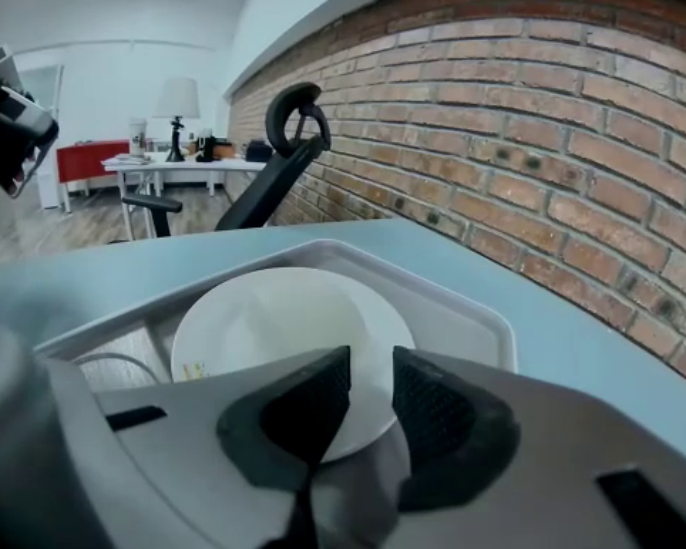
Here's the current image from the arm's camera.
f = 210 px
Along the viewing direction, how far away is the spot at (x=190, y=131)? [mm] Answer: 2439 mm
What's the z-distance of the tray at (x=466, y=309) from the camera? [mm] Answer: 191 mm
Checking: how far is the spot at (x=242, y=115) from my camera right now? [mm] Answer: 1813 mm
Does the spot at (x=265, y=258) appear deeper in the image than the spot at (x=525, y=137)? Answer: nope
